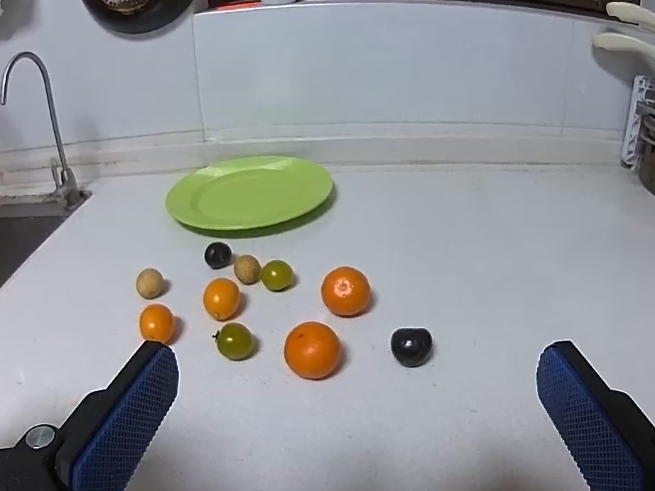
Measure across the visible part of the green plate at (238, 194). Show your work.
Actual span ~ 21.6 cm
Opposite edges: (166, 203), (331, 183)
Span in pixels = sqrt((331 - 166)**2 + (203 - 183)**2) = 166 px
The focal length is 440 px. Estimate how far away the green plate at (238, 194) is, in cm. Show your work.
Depth = focal length * actual span / span in pixels = 440 * 21.6 / 166 = 57.3 cm
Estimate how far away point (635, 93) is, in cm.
59.5
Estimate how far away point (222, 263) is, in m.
0.42
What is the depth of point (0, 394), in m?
0.25
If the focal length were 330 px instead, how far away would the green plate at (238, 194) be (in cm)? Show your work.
Depth = focal length * actual span / span in pixels = 330 * 21.6 / 166 = 42.9 cm
